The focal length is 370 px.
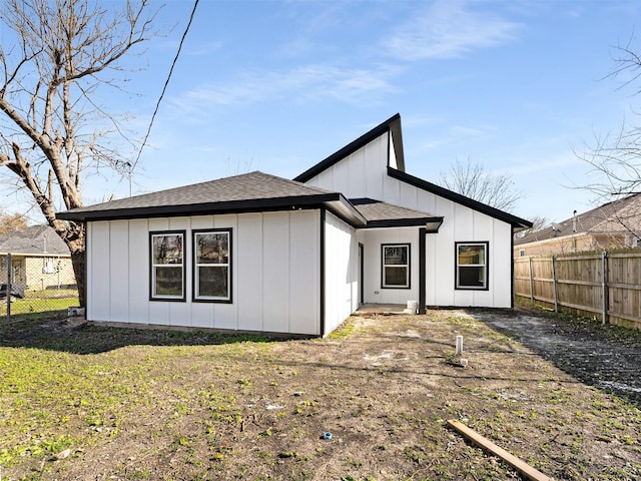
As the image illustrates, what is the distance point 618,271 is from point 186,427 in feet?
31.2

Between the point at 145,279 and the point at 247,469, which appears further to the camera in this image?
the point at 145,279

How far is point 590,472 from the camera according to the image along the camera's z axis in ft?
8.57

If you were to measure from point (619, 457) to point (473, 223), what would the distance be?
9232 millimetres

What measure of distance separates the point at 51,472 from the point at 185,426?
3.33ft

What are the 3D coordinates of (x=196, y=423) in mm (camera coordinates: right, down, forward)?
(-1155, 1706, 3438)

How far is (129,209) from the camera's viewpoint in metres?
7.81

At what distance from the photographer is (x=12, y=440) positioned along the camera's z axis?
3.10m

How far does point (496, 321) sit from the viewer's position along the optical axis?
9344 millimetres

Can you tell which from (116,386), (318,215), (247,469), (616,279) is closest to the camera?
(247,469)

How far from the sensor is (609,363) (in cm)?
548

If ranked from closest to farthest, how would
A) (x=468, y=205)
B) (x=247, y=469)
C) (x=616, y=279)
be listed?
(x=247, y=469)
(x=616, y=279)
(x=468, y=205)

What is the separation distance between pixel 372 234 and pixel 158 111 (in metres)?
7.02

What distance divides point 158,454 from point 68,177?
38.5 ft

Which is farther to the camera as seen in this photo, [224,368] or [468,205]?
[468,205]

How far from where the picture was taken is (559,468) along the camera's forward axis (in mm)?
2656

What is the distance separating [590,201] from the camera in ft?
32.6

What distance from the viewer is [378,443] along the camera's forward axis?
305 cm

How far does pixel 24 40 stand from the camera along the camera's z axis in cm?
1105

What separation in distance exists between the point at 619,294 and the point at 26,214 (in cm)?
1739

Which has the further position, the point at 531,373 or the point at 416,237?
the point at 416,237

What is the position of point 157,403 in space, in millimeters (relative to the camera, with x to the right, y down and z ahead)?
(-1731, 1731, 3916)

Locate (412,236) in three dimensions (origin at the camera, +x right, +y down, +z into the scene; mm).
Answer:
(2897, -111, 11641)
